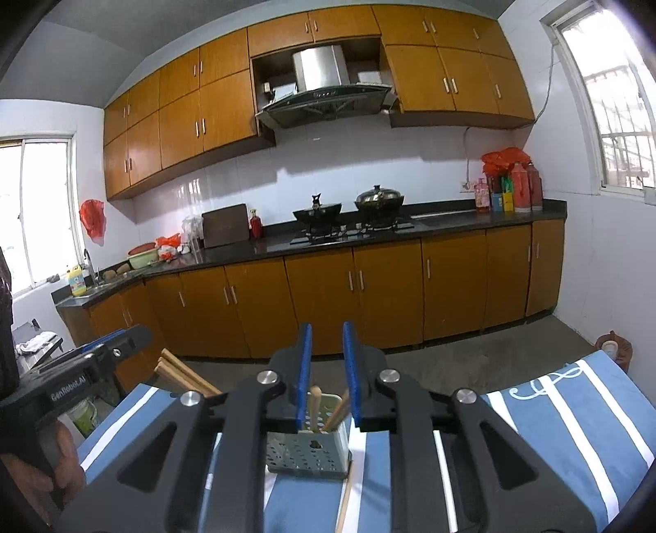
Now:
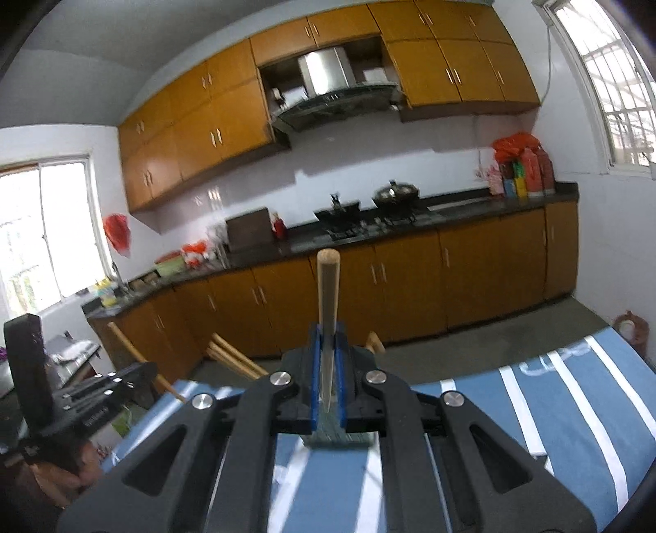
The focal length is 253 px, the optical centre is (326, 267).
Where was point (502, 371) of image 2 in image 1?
[490, 395]
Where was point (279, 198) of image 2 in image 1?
[259, 195]
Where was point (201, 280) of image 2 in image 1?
[172, 274]
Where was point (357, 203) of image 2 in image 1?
[338, 206]
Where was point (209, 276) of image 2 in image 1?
[181, 270]
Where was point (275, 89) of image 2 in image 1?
[266, 83]
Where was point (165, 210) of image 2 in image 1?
[143, 199]
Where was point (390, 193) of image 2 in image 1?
[374, 198]
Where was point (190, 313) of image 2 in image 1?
[160, 308]
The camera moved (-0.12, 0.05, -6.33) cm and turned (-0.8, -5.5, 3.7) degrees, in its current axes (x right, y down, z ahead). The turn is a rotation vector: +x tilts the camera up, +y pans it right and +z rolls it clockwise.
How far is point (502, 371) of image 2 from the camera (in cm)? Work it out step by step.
Same point in image 1: (490, 395)
Lens distortion: too large to triangulate
Depth ~ 39.1 cm
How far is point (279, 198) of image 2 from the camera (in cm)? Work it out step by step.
Same point in image 1: (259, 195)
Lens distortion: small
With the camera's turn undone = (259, 195) rotated by (0.8, 5.5, -3.7) degrees = (280, 196)
Disparity in y = 196 - 198 = -2 px, too small to triangulate
Depth ~ 195.5 cm
